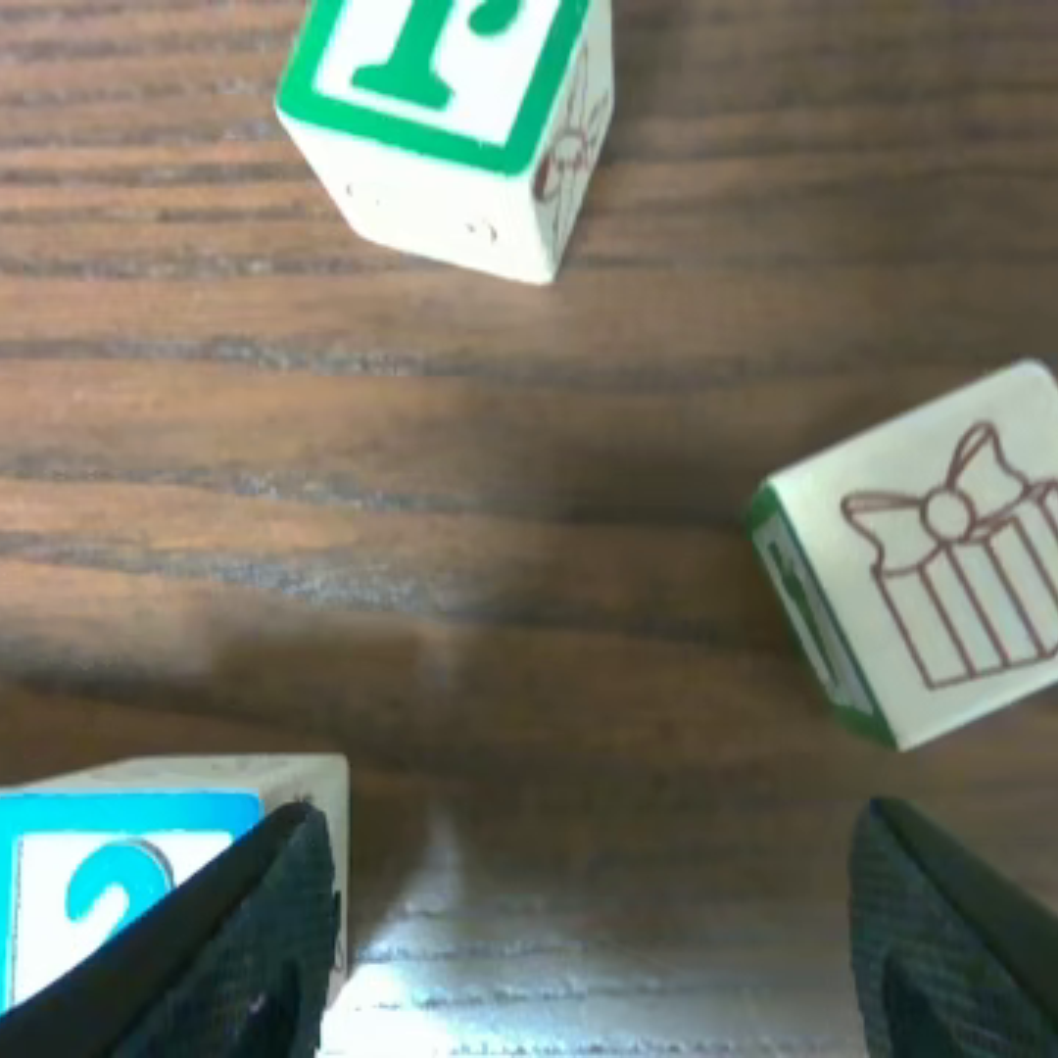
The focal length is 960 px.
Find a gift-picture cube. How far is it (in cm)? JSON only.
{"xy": [971, 559], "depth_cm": 9.3}
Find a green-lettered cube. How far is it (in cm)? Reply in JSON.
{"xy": [448, 104], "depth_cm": 10.2}
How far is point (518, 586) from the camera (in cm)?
12.5
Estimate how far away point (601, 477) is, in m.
0.126
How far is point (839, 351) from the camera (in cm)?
12.7
